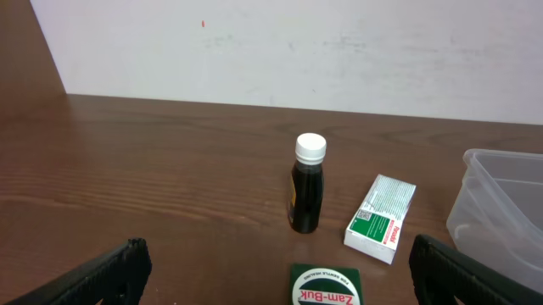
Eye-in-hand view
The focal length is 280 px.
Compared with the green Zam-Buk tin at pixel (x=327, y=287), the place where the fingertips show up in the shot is higher.
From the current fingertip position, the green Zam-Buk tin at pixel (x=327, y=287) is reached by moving 4.6cm to the right, 13.3cm down and 8.9cm forward.
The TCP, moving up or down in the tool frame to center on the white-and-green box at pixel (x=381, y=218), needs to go 12.2cm down.
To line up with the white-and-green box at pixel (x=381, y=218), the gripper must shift right.
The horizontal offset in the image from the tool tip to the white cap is 3.6cm to the right.
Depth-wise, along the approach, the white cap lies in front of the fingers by 16.6cm.
